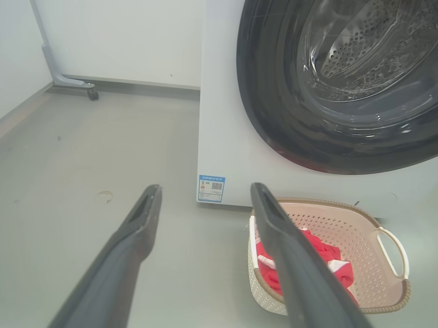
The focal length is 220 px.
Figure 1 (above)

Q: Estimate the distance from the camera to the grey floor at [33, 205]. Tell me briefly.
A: The camera is 62.6 cm from the grey floor at [33, 205].
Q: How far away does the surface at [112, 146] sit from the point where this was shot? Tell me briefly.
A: Its depth is about 85.4 cm.
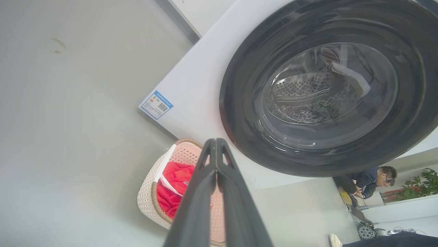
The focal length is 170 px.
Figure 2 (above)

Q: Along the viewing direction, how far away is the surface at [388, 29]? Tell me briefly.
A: I'd say 25.9 cm.
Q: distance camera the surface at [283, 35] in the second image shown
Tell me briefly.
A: Maybe 30.3 cm.
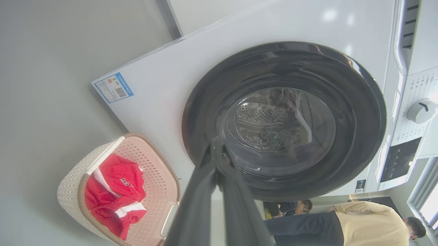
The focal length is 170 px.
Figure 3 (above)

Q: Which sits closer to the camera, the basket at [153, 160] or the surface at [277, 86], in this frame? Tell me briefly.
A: The surface at [277, 86] is closer to the camera.
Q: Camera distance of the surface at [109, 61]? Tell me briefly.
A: Estimated at 57.6 cm.
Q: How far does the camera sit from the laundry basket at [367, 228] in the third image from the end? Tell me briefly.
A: 51.6 cm.
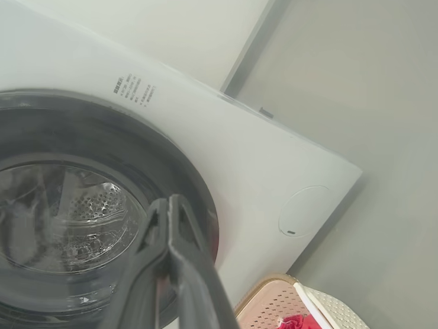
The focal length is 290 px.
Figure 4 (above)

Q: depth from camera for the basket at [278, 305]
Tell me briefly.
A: About 53.7 cm from the camera.
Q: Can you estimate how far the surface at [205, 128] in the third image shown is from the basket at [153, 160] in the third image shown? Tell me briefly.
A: About 21.5 cm.
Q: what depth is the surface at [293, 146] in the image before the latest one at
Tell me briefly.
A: Its depth is about 48.6 cm.
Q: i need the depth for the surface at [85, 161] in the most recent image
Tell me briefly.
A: Somewhere near 33.1 cm.
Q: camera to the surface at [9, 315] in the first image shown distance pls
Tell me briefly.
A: I'd say 41.8 cm.
